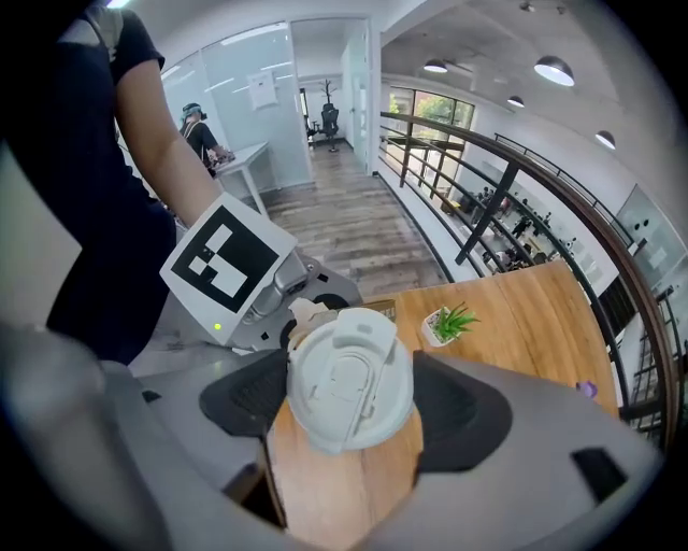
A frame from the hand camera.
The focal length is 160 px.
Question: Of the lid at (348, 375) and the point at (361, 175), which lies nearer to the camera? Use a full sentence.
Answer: Of the lid at (348, 375) and the point at (361, 175), the lower depth value goes to the lid at (348, 375).

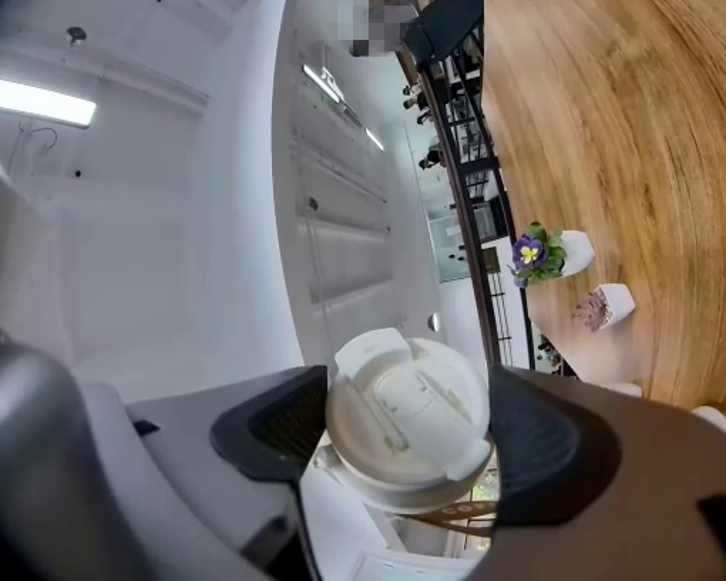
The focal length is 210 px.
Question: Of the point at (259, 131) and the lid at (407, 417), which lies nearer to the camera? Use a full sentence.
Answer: Of the point at (259, 131) and the lid at (407, 417), the lower depth value goes to the lid at (407, 417).

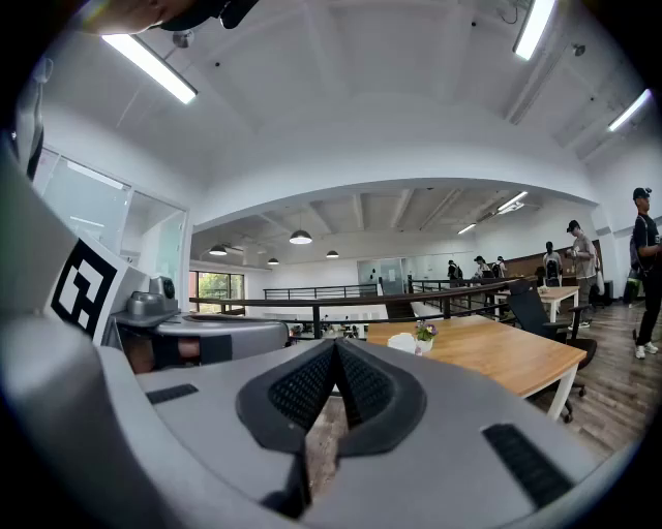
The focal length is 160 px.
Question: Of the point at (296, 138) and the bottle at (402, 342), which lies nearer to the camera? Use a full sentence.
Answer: Of the point at (296, 138) and the bottle at (402, 342), the lower depth value goes to the bottle at (402, 342).

